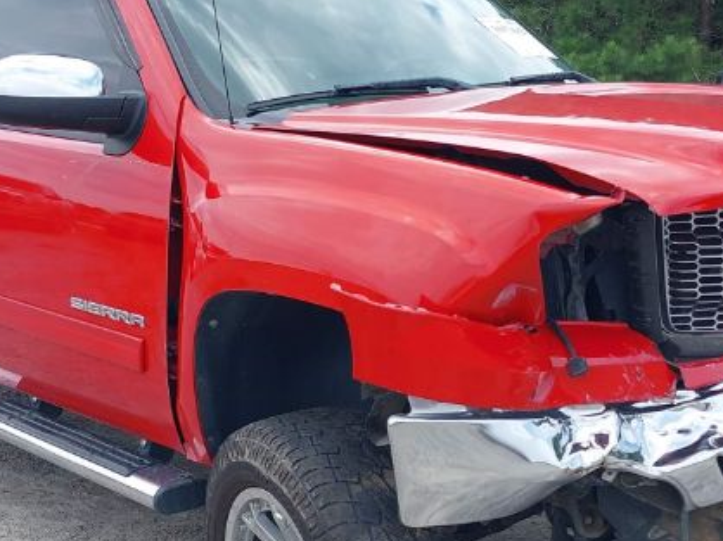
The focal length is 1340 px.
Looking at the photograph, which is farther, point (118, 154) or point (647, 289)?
point (118, 154)

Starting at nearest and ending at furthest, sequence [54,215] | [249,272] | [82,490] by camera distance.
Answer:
[249,272]
[54,215]
[82,490]

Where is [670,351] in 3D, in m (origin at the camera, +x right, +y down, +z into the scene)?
(0.68, 0.18, 2.93)

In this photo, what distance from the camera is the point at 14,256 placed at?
13.6 ft

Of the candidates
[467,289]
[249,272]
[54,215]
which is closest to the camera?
[467,289]

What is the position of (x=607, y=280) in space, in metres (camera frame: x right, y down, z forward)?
(0.56, 0.02, 3.04)

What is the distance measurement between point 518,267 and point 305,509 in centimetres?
78

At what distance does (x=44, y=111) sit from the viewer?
3.51m

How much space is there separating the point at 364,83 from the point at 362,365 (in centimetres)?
123

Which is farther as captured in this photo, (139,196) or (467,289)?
(139,196)

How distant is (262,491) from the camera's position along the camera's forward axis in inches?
129

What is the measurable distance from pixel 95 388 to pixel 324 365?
2.36ft

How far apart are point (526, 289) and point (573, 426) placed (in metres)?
0.30

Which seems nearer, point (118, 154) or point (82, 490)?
point (118, 154)

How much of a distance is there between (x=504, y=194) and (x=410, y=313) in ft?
1.05

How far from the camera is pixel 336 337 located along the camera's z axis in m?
3.73

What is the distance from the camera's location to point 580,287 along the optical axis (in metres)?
3.00

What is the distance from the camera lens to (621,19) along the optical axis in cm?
2223

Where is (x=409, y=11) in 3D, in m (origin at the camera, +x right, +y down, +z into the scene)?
(0.15, -0.84, 4.39)

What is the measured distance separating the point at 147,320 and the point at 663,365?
145cm

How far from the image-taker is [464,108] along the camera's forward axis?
3.56 m

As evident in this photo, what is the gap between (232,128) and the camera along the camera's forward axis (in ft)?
11.4

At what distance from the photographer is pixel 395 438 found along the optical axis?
2880 mm
